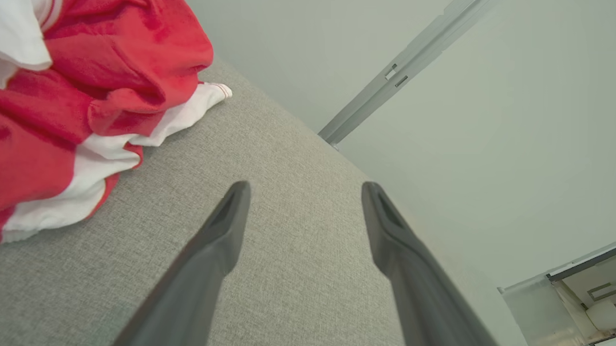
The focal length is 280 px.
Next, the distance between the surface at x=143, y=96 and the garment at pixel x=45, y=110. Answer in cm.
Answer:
My estimate is 4.5 centimetres.
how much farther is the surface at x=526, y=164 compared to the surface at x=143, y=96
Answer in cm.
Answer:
That's about 63.3 centimetres.
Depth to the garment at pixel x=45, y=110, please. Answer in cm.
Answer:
Maybe 12.6 centimetres.
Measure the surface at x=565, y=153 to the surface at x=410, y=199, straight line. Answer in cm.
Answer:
approx 41.3 centimetres
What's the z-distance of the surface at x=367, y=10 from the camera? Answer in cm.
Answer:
Roughly 58.5 centimetres.
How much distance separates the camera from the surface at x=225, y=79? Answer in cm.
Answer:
That's 33.4 centimetres.
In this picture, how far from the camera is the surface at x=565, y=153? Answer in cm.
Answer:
Approximately 74.4 centimetres.
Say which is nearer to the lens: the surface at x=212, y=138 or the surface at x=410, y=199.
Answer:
Closer: the surface at x=212, y=138
